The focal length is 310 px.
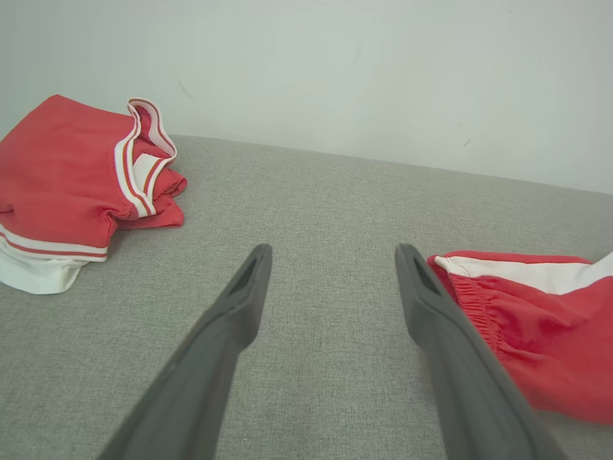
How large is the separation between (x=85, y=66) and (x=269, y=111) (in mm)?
331

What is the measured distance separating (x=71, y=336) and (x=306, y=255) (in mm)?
175

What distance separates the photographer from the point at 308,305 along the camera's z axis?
244mm

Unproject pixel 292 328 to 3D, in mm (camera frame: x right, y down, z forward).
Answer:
(-10, 71, 229)

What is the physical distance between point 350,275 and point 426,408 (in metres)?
0.111

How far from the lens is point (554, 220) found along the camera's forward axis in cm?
37.6

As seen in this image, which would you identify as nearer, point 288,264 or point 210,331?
point 210,331

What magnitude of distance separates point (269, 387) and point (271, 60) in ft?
1.716

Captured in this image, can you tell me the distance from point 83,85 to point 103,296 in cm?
53.2

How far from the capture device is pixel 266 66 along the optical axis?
1.792ft

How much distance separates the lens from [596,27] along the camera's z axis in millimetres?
478

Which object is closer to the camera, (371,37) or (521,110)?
(371,37)

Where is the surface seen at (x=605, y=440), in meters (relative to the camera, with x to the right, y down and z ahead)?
(0.207, 0.147, 0.194)

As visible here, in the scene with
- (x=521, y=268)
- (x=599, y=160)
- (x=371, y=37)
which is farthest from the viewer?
(x=599, y=160)

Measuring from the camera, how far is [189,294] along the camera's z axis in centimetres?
24.2

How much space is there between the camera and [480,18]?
1.589 feet

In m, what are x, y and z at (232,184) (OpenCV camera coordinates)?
(-0.084, -0.052, 0.359)

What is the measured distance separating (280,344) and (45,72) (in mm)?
678

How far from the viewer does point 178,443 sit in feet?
0.185

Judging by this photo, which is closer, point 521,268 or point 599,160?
point 521,268

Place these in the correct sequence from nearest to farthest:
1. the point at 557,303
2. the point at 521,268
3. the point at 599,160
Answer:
the point at 557,303, the point at 521,268, the point at 599,160

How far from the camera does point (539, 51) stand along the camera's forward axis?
0.509m

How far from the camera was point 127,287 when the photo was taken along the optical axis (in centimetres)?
24.3
